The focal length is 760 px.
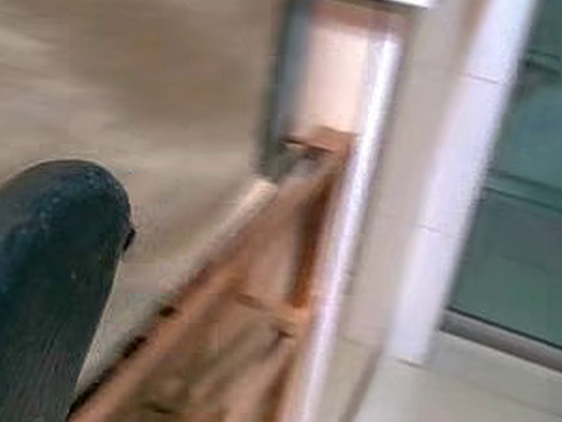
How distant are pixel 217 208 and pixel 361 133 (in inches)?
10.89

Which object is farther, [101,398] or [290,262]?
[290,262]

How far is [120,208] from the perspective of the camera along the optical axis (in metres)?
0.102

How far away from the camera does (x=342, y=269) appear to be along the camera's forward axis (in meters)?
0.757

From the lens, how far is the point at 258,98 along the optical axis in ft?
1.488

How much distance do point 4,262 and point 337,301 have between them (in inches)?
28.19

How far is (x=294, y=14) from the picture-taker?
475 millimetres

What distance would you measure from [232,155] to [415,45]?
1.080 feet

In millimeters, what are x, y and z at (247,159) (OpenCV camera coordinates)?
(-21, -33, 466)

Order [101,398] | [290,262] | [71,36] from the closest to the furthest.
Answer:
[71,36], [101,398], [290,262]

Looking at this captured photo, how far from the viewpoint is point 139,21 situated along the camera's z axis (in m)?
0.276

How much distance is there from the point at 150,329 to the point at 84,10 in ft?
0.639

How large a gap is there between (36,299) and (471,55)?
1067mm

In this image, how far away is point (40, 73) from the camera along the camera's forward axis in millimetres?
236

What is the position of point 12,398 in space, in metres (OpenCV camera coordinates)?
(-0.025, 0.017, 0.071)

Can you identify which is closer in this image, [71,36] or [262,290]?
[71,36]

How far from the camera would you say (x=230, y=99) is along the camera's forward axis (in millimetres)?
403

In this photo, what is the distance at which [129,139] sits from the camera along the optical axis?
303 millimetres

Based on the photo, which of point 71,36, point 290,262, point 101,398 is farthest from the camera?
point 290,262

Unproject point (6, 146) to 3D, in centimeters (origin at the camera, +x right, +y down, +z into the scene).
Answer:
(-8.5, -2.0, 23.2)

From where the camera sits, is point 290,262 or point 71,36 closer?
point 71,36

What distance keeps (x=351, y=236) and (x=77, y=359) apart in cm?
65.2

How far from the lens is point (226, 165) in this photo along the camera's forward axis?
0.428 m
